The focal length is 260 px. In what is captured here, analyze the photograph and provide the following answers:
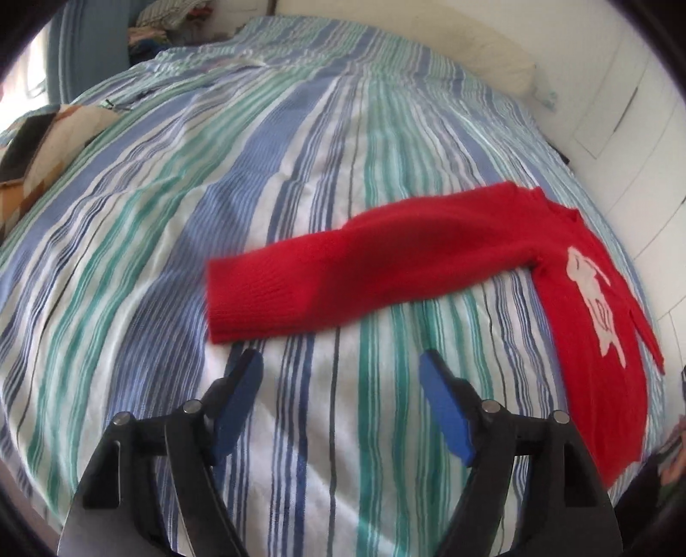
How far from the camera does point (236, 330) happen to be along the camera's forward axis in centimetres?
13.3

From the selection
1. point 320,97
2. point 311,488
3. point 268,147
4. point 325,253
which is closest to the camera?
point 311,488

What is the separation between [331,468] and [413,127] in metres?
0.452

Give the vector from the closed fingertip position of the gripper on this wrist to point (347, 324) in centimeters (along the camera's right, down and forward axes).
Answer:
(0.6, -1.0, 2.3)

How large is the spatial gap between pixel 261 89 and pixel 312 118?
0.159 metres

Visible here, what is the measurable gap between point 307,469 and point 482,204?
30.4 centimetres

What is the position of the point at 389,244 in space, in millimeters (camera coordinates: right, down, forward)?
(34, -26, 177)

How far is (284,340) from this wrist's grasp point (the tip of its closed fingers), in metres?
0.031

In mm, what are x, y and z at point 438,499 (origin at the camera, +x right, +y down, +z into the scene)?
(55, 118, 101)

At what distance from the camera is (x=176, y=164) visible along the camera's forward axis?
20.1 centimetres

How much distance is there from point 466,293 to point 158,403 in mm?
216

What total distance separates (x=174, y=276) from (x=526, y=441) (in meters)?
0.188

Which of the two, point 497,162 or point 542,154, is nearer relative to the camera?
point 497,162

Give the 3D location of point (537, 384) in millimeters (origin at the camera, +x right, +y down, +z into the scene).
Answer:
(158, 81, 157)

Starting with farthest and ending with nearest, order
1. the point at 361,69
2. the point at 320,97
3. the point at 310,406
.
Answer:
the point at 361,69 > the point at 320,97 > the point at 310,406

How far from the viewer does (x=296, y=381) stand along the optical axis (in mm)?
127

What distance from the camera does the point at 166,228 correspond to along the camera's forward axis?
0.161 m

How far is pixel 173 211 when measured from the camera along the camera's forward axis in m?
0.171

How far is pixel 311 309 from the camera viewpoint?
0.480ft

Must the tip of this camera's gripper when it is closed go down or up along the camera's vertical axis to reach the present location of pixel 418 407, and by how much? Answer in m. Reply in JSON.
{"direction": "down", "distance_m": 0.034}

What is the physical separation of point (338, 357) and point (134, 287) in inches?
5.22

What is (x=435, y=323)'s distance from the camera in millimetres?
167

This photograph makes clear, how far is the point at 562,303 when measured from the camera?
21.8 cm

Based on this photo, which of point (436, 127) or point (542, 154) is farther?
point (542, 154)

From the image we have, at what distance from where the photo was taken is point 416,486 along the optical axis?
0.104 meters

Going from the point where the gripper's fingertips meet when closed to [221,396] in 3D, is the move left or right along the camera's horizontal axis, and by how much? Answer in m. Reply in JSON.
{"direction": "left", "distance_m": 0.037}

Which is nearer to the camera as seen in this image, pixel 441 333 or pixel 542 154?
pixel 441 333
